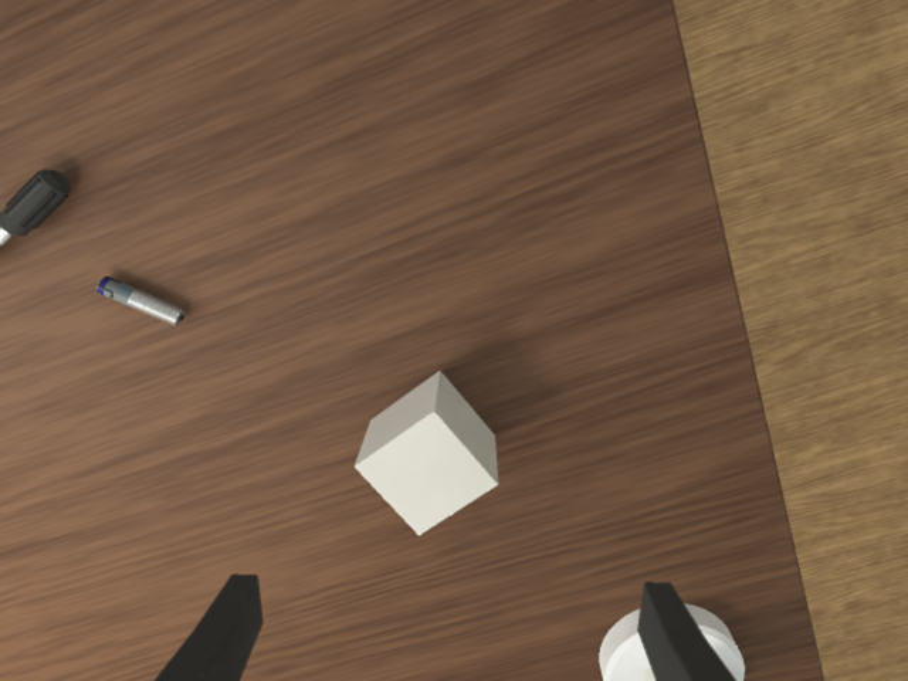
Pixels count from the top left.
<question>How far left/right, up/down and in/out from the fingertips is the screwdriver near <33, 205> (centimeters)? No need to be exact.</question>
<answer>left: 21 / up: 8 / forward: 19</answer>
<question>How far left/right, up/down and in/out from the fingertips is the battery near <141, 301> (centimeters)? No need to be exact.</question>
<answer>left: 17 / up: 3 / forward: 19</answer>
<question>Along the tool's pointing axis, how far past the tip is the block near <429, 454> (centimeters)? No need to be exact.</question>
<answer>15</answer>
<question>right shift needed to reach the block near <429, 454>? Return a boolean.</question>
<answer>False</answer>
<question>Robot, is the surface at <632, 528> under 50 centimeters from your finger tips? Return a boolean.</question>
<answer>True</answer>
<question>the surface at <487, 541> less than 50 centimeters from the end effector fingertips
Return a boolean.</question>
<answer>True</answer>
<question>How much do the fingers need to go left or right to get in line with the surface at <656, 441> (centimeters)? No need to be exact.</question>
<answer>right: 12</answer>
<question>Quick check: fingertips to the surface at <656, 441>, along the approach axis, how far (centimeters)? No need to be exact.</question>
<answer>20</answer>
